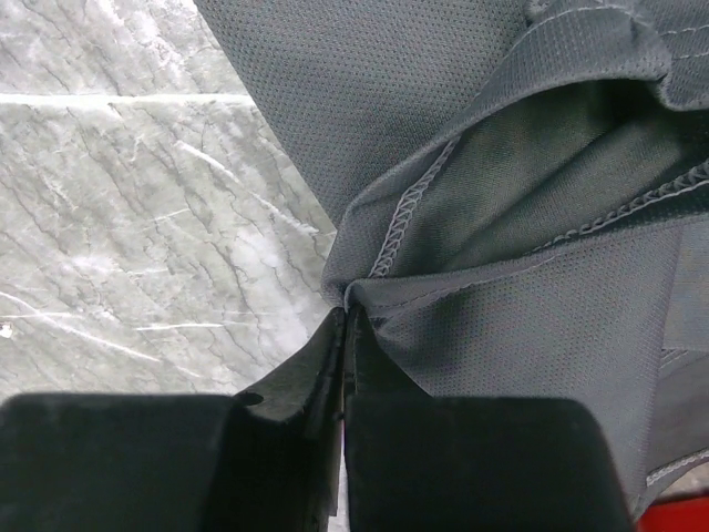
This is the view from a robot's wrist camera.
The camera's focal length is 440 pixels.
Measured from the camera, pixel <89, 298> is 15 cm away.
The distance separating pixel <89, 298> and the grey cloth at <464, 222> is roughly 13 cm.
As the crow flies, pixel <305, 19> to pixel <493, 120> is 5 cm.
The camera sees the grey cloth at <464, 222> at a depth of 13 cm.
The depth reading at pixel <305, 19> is 10 cm.
